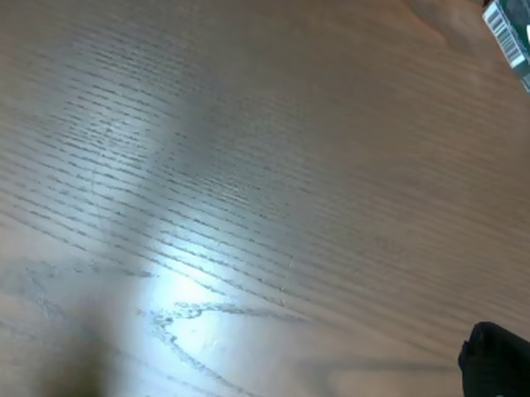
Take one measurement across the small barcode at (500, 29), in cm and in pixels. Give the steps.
Actual size ~ 2.9 cm
Endpoints: (489, 8), (518, 62)
Size in the image = sqrt((518 - 489)**2 + (62 - 8)**2) = 61 px
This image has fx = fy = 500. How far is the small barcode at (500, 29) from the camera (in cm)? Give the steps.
Distance = focal length * actual size / size in the image = 500 * 2.9 / 61 = 23.8 cm
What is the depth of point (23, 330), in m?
0.33
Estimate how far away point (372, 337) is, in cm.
32.2
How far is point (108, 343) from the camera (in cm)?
33.0
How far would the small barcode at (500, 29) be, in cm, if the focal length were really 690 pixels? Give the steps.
Distance = focal length * actual size / size in the image = 690 * 2.9 / 61 = 32.8 cm
